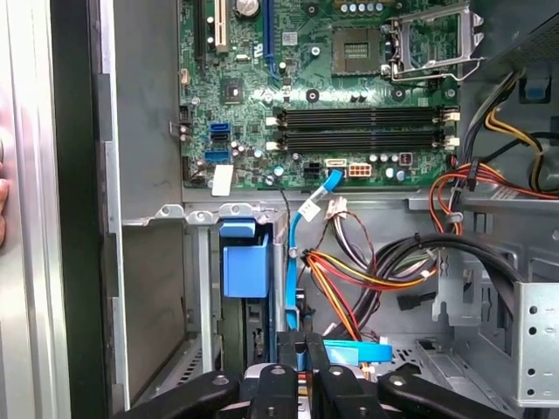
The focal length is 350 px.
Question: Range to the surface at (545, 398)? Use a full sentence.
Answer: Seen from the camera, the surface at (545, 398) lies at a depth of 165 millimeters.

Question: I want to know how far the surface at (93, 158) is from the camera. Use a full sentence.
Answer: Measured from the camera, the surface at (93, 158) is 162 millimeters away.

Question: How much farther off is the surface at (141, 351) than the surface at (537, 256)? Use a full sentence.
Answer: From the viewpoint, the surface at (141, 351) is farther than the surface at (537, 256) by approximately 31 millimeters.

